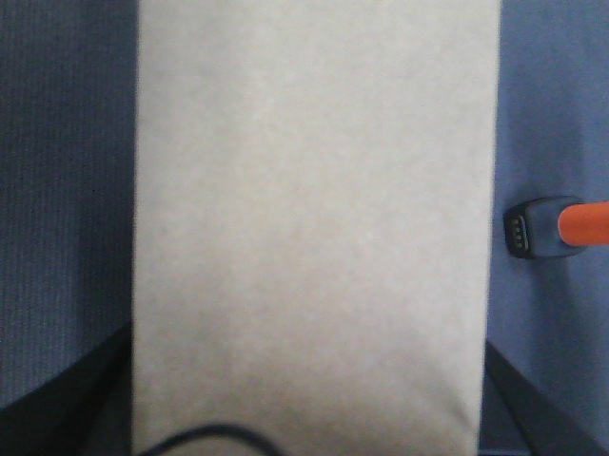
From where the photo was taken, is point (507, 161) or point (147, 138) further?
point (507, 161)

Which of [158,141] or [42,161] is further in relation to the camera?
[42,161]

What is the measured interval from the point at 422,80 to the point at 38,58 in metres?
0.14

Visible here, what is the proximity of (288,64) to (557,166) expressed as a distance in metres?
0.32

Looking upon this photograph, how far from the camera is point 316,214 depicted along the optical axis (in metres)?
0.08

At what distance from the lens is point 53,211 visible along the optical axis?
166mm

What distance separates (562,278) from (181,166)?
0.35 meters

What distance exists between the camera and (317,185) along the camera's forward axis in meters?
0.08

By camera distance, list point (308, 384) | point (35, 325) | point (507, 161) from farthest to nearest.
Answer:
1. point (507, 161)
2. point (35, 325)
3. point (308, 384)

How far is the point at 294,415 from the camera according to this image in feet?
0.24

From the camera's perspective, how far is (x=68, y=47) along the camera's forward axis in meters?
0.17

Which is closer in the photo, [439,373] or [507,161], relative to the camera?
[439,373]

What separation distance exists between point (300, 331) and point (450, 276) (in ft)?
0.09

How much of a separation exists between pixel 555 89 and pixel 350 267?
13.03 inches

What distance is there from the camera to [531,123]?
322mm

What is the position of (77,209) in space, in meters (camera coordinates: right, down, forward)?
(-0.078, 0.000, 0.170)

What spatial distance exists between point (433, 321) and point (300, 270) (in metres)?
0.02

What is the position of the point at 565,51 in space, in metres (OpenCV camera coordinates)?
(0.196, -0.115, 0.345)

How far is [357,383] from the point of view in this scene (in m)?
0.08

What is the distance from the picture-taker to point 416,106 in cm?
7.8

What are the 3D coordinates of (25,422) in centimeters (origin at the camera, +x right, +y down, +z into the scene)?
(-3.8, 3.0, 6.7)

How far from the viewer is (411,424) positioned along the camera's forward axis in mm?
76

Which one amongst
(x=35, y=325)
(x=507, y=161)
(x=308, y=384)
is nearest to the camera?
(x=308, y=384)
